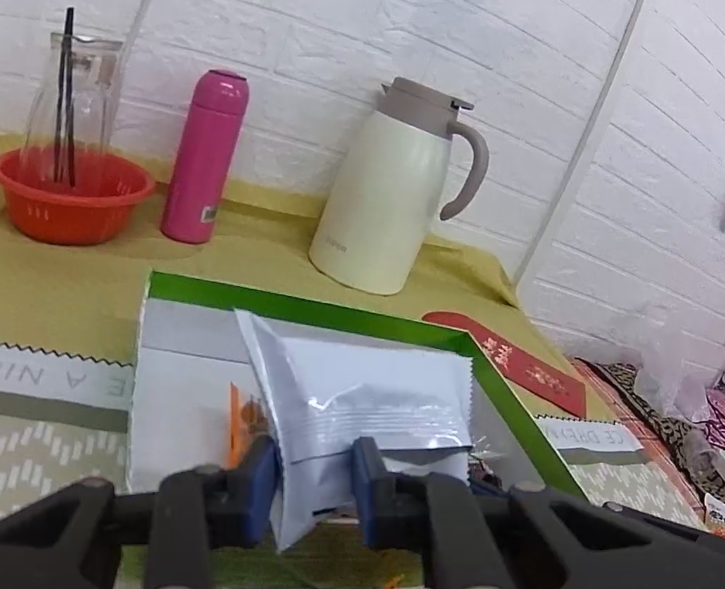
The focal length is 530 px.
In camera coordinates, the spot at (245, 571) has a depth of 22.3 cm.
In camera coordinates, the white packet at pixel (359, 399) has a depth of 16.7 cm.
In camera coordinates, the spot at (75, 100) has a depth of 43.9 cm.
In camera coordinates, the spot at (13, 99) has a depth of 51.3 cm.
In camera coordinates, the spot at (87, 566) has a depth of 6.3 cm.
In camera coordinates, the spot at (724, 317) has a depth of 114.7 cm.
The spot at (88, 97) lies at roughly 44.8 cm from the camera.
